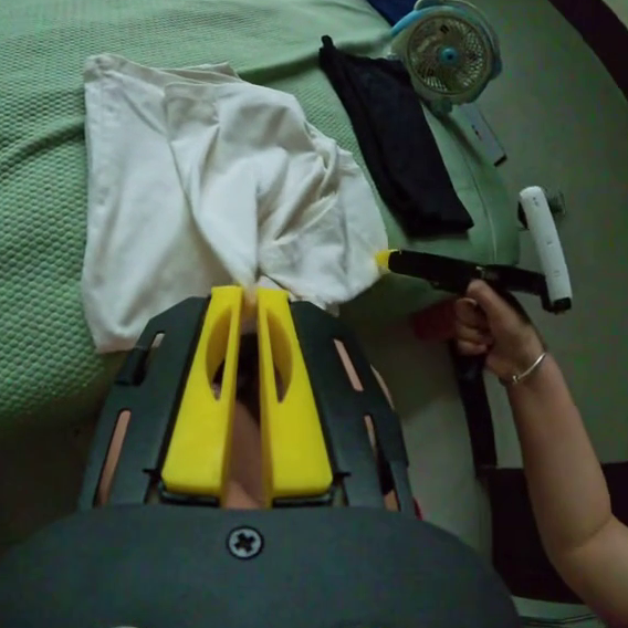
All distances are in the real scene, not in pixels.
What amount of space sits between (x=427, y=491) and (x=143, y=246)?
163.1 cm

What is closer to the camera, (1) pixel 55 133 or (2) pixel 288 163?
(1) pixel 55 133

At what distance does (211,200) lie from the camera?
0.317 m

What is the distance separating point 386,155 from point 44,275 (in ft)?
1.828

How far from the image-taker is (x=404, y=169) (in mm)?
556

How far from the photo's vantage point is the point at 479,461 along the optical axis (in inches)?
64.96

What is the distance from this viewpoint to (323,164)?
440 millimetres

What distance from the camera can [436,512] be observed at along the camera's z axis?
1.399 meters

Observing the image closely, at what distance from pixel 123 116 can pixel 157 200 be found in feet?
0.386

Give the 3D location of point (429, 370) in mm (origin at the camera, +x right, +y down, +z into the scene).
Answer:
(585, 280, 1508)

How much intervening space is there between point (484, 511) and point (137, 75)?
8.488 ft

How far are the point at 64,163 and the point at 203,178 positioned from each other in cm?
16.0

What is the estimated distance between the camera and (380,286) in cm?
48.2

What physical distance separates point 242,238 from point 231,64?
33.3 cm

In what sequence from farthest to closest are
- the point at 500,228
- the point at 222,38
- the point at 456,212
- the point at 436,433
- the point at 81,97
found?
the point at 436,433 > the point at 500,228 > the point at 456,212 > the point at 222,38 > the point at 81,97

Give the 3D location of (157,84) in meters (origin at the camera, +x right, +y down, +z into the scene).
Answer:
(-0.184, -0.294, 0.292)

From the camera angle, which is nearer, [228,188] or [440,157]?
[228,188]

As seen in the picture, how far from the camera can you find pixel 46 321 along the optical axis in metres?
0.209

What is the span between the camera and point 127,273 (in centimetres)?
24.8

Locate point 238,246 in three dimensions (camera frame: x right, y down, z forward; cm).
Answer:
(-7.9, -7.2, 31.6)

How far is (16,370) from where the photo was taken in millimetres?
187

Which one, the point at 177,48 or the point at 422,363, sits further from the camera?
the point at 422,363

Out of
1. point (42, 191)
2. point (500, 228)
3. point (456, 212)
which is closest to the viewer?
point (42, 191)
